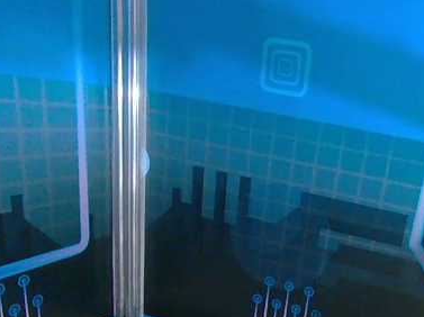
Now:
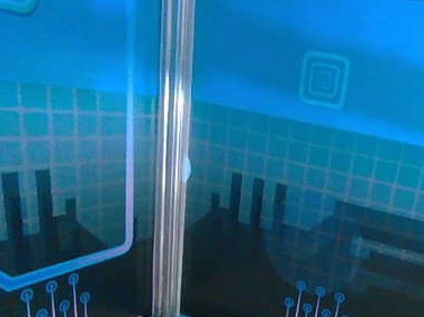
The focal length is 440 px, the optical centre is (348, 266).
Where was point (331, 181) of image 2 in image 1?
[296, 172]
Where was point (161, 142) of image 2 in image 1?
[116, 134]
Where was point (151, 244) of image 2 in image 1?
[109, 242]
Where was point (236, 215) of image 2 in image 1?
[199, 210]
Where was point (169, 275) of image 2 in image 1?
[130, 275]
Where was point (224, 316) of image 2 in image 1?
[190, 315]
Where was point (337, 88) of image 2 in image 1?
[300, 76]
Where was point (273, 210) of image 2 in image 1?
[238, 204]
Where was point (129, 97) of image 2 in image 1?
[79, 86]
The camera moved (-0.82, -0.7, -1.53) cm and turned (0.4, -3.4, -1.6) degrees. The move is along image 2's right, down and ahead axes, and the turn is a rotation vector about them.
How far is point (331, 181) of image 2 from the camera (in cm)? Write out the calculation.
Match in image 1: (296, 172)
Lens distortion: small
Corrected for the turn = (296, 172) rotated by (-0.4, 3.4, 1.6) degrees = (325, 175)
Disparity in x = 325 - 331 = -6 px, too small to triangulate
Depth: about 71.0 cm
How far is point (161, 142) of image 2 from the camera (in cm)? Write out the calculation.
Match in image 1: (116, 134)
Lens distortion: small
Corrected for the turn = (116, 134) rotated by (-0.4, 3.4, 1.6) degrees = (152, 135)
Disparity in x = 152 - 161 = -9 px, too small to triangulate
Depth: about 74.3 cm
